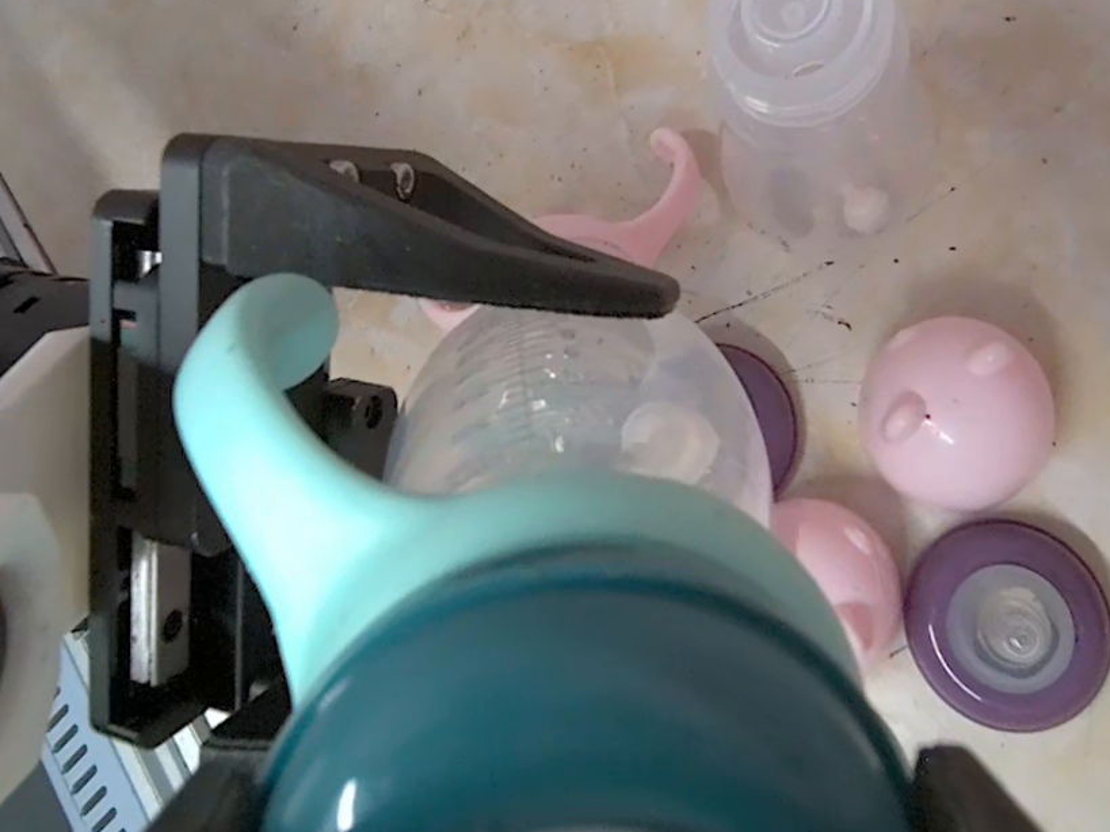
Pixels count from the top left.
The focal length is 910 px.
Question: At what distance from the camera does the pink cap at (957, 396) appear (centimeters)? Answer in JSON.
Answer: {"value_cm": 30.9}

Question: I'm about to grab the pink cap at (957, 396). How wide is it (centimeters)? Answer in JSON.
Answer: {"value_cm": 6.3}

